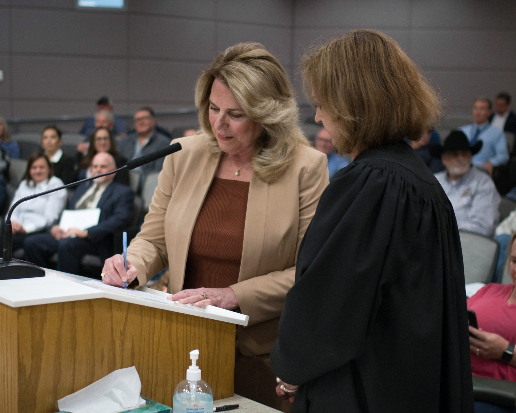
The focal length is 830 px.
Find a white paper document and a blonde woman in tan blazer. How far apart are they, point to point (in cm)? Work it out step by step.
White paper document: pixel (79, 219), depth ≈ 481.6 cm
Blonde woman in tan blazer: pixel (234, 198), depth ≈ 228.7 cm
Offset in the image plane ≈ 97.3 cm
Depth offset = 481.6 − 228.7 = 252.9 cm
Total distance = √(offset in the image plane² + depth offset²) = √(97.3² + 252.9²) = 271.0 cm
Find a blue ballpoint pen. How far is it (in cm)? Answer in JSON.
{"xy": [125, 255], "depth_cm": 204.9}
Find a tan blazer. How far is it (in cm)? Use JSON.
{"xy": [260, 231], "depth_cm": 221.0}
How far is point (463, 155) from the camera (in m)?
4.701
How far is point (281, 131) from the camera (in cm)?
228.9
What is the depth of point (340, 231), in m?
1.639
